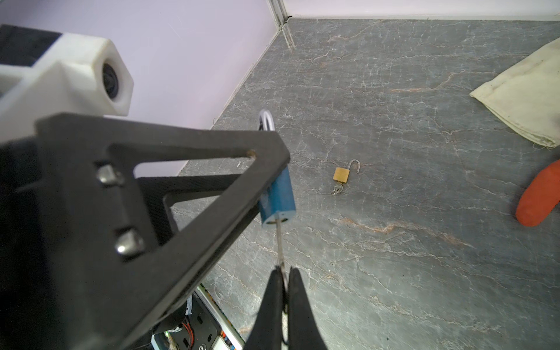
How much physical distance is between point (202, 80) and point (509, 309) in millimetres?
699

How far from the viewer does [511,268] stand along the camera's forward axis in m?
0.242

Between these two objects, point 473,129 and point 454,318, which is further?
point 473,129

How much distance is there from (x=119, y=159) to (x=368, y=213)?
0.335m

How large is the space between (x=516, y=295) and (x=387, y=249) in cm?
13.7

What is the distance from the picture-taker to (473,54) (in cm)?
36.7

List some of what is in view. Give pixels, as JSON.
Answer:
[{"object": "thin silver key", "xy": [279, 242]}]

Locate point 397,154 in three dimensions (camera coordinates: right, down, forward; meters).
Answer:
(0.202, -0.023, 0.347)

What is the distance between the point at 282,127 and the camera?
18.67 inches

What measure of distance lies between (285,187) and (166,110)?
0.531 m

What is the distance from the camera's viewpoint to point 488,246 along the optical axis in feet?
0.843

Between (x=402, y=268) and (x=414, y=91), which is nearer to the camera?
(x=402, y=268)

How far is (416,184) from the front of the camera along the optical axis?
0.317m

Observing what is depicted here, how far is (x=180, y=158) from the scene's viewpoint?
78 millimetres

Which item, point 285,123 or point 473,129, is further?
point 285,123

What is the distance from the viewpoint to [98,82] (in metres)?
0.099

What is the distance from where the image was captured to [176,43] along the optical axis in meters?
0.476

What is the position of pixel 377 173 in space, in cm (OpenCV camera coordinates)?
(16.7, 0.9, 34.7)
